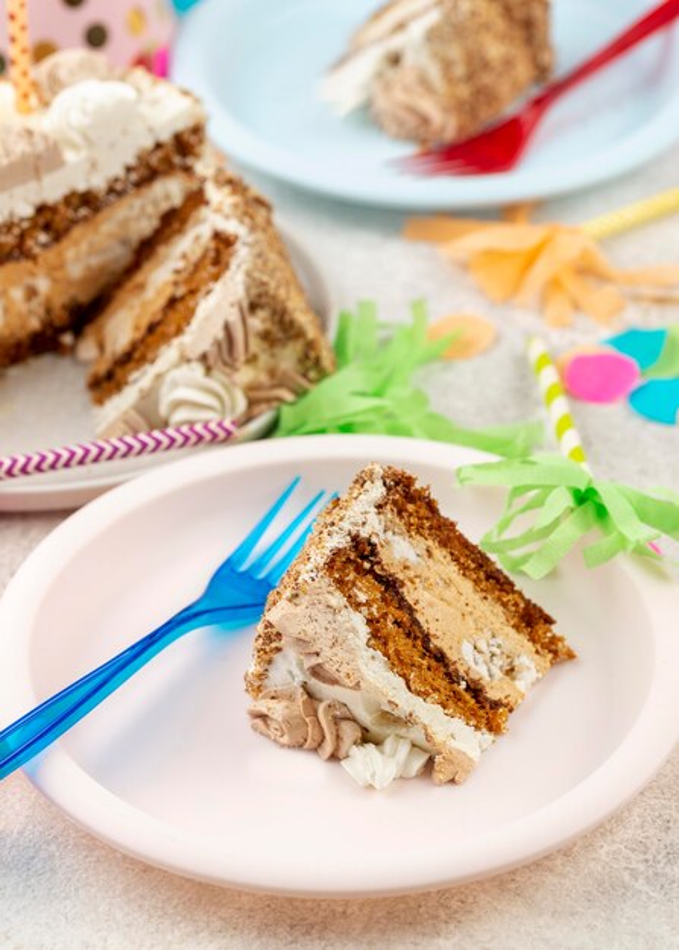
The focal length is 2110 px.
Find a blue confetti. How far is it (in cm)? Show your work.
Pixel: (640, 345)
Edge pixels: (606, 342), (663, 346)
Size in the image = √((663 - 606)² + (346 - 342)²) = 57 px
True size ≈ 1.9 cm
Distance = focal length × true size / size in the image = 2110 × 1.9 / 57 = 70.3 cm
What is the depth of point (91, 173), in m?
0.688
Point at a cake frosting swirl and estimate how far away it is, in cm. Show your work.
Pixel: (306, 723)
Edge pixels: (251, 706), (359, 739)
Size in the image = √((359 - 251)² + (739 - 706)²) = 113 px
True size ≈ 3.0 cm
Distance = focal length × true size / size in the image = 2110 × 3.0 / 113 = 56.0 cm
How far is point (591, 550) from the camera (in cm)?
58.9
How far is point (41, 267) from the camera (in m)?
0.697
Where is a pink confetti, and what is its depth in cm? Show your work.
Pixel: (600, 377)
Edge pixels: (564, 378), (638, 375)
Size in the image = √((638 - 564)² + (378 - 375)²) = 74 px
True size ≈ 2.5 cm
Distance = focal length × true size / size in the image = 2110 × 2.5 / 74 = 71.3 cm
